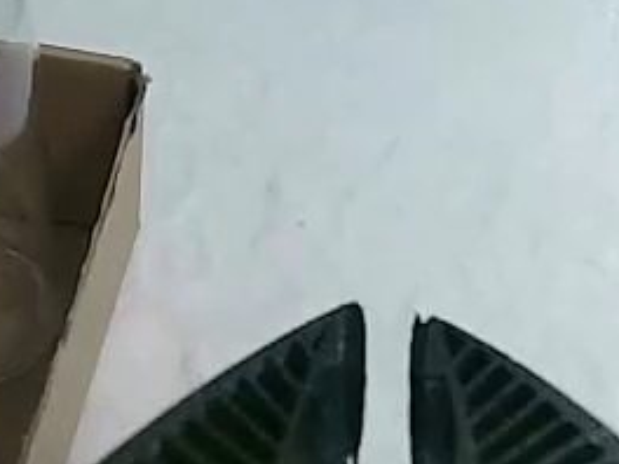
**Question:** How far is the spot at pixel column 484, row 31 from where the picture was taken in millimeters?
**Answer:** 340

**Question:** How far is the spot at pixel column 226, row 130 from where the picture was taken in millimeters?
**Answer:** 296

**Question:** How far is the spot at pixel column 289, row 451 from where the picture was taken in millimeters?
**Answer:** 112

**Question:** How far is the spot at pixel column 92, row 141 from where the picture was taken in millimeters?
**Answer:** 238

**Question:** How far is the spot at pixel column 606, row 125 from where the picture was taken in millimeters?
**Answer:** 314

**Question:** How far is the spot at pixel column 151, row 378 from where the picture was taken in millimeters?
**Answer:** 239

**Question:** How far is the spot at pixel column 352, row 22 from where the picture was taken in millimeters?
**Answer:** 336

